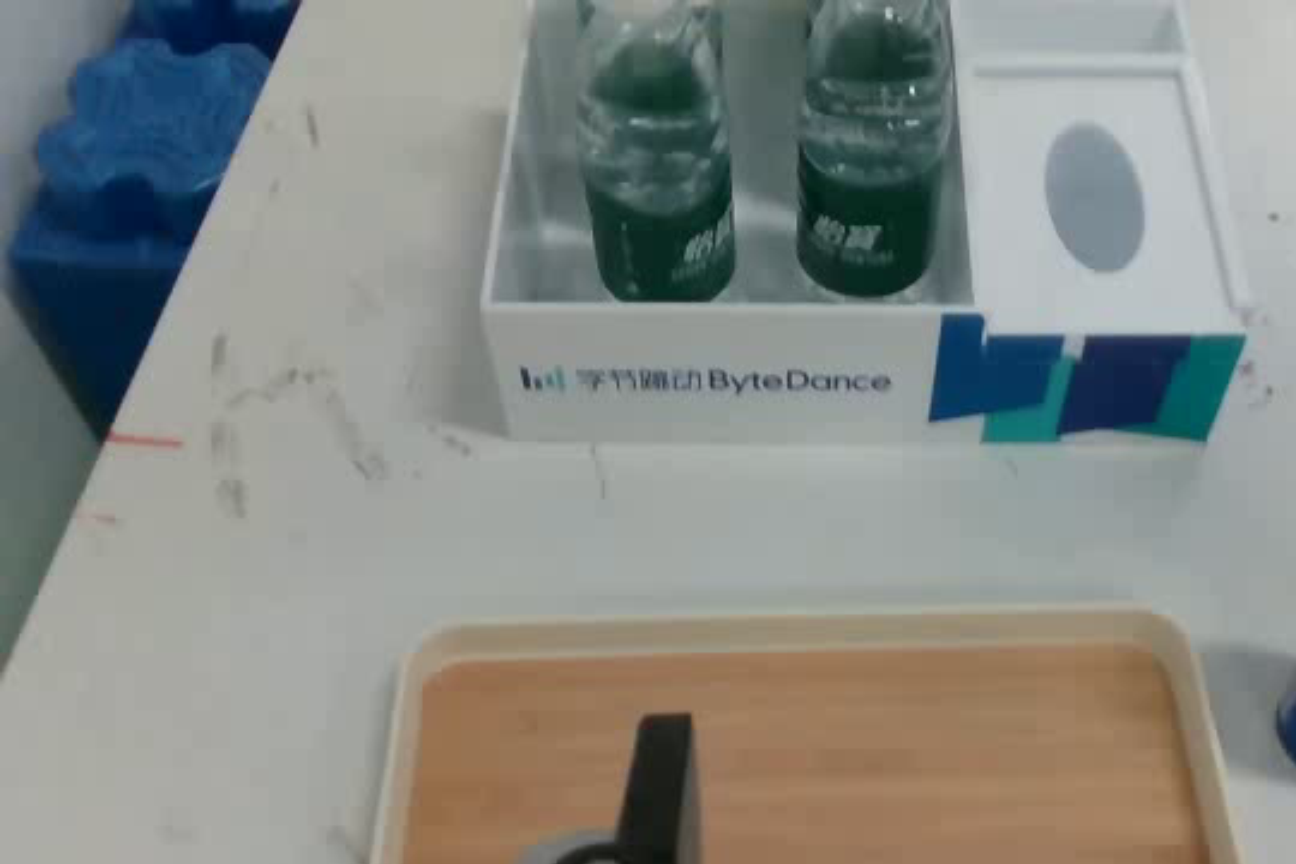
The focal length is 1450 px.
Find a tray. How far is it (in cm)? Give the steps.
Position in the image: (1059, 730)
Edge pixels: (378, 811), (1223, 792)
Span in pixels = √((1223 − 378)² + (811 − 792)²) = 845 px
Real span ≈ 27.5 cm
Depth = focal length × real span / span in pixels = 1450 × 27.5 / 845 = 47.2 cm
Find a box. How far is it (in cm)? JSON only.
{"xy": [1090, 286], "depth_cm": 55.5}
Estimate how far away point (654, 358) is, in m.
0.555
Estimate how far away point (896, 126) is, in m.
0.528
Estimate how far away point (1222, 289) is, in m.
0.557
